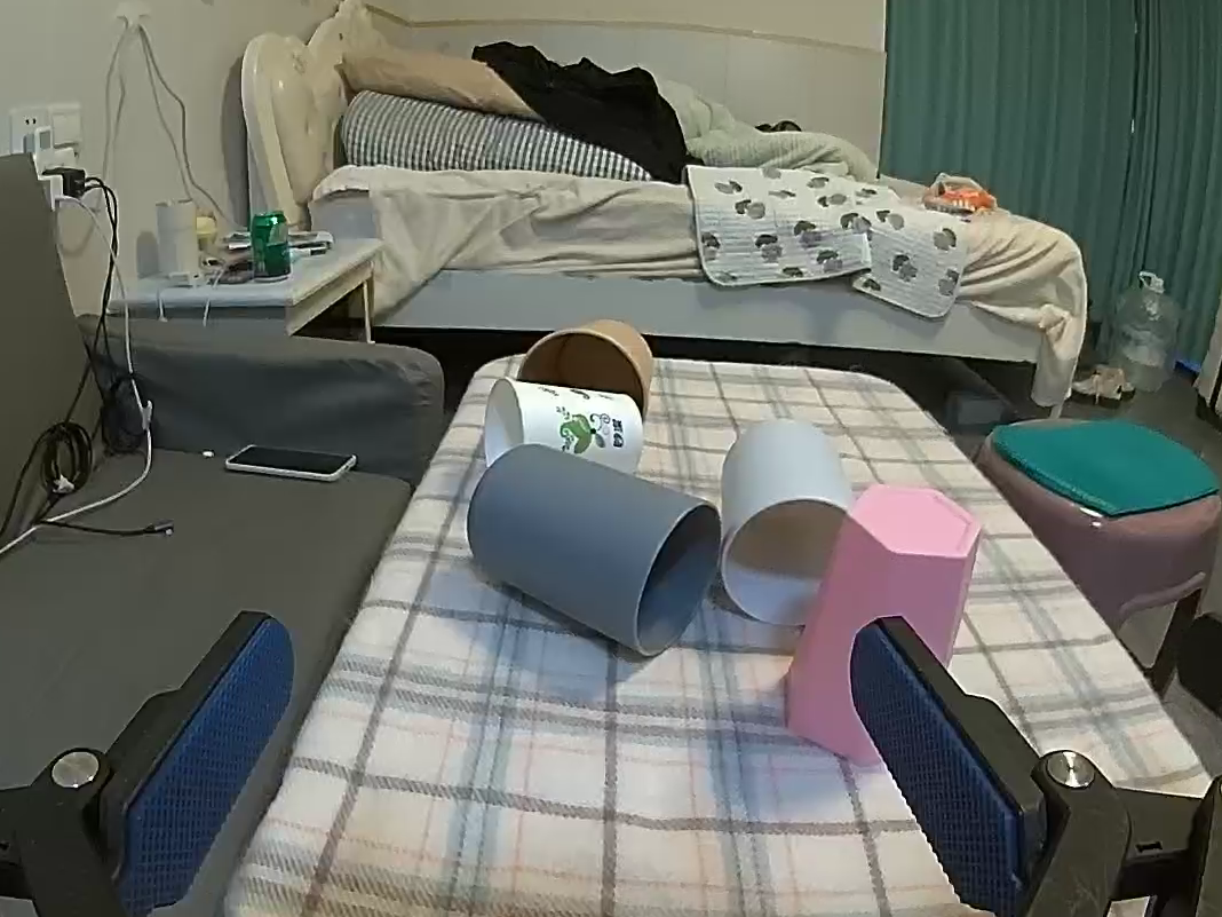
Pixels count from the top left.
Would moving the gripper leftward in the image take it from the phone at pixel (261, 458) toward the white printed cup at pixel (579, 421)? Return JSON. Answer: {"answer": "no"}
With x increasing toward the image's left edge, which of the white printed cup at pixel (579, 421) or the phone at pixel (261, 458) has the larger x? Return JSON. Answer: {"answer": "the phone"}
If pixel size alone were used to judge real size, would that method underestimate or overestimate the grey cup at pixel (617, 551) relative to the phone at pixel (261, 458)? Return JSON. Answer: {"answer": "overestimate"}
